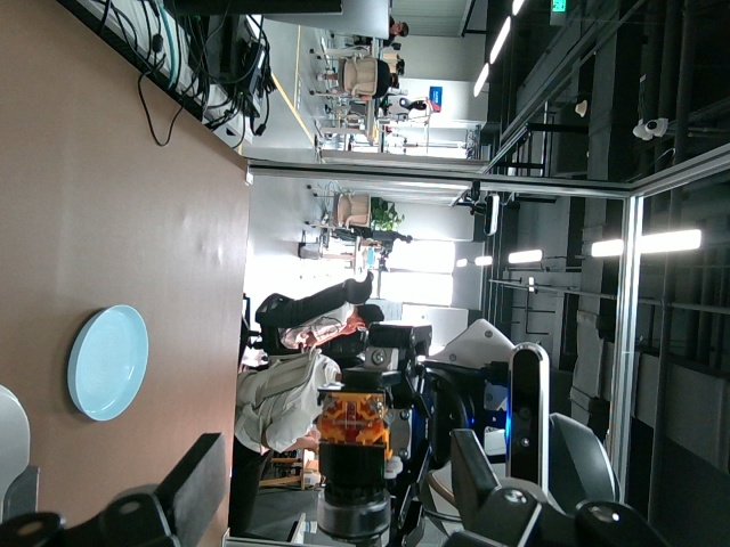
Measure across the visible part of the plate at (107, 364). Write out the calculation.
True size ≈ 17.8 cm
Opposite edges: (96, 420), (119, 306)
Size in pixels = √((119 - 96)² + (420 - 306)²) = 116 px
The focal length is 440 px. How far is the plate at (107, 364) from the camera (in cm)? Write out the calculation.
Distance from the camera = focal length · true size / size in pixels = 440 · 17.8 / 116 = 67.5 cm
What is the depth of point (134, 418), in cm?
80.3
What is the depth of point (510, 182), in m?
1.230
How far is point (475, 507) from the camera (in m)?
0.117
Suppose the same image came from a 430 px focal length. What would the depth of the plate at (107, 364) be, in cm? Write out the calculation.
Distance from the camera = focal length · true size / size in pixels = 430 · 17.8 / 116 = 66.0 cm
